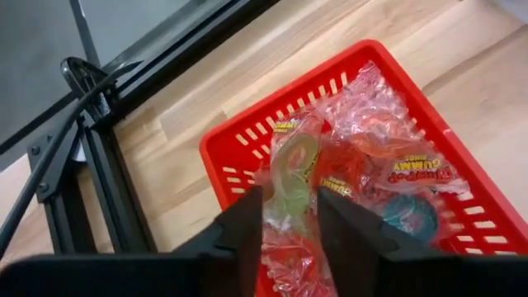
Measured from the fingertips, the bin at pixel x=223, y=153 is 6.5 centimetres away.
